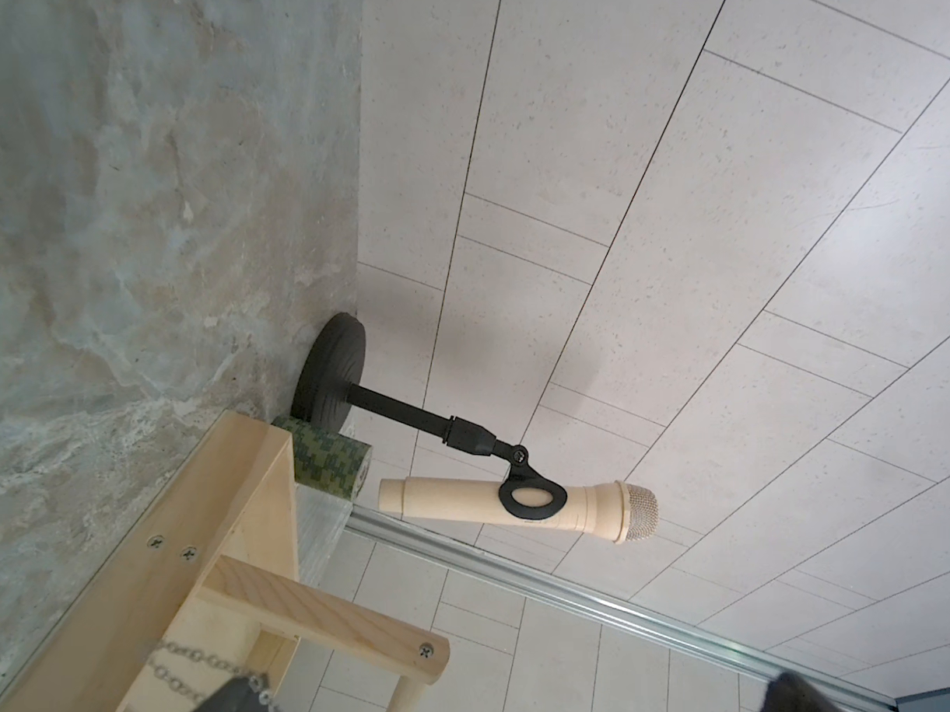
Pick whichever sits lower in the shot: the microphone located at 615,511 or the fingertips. the fingertips
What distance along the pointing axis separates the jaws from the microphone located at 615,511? ~272 mm
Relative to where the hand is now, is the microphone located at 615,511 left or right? right
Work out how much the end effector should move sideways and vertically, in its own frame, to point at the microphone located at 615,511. right 83 mm and down 181 mm
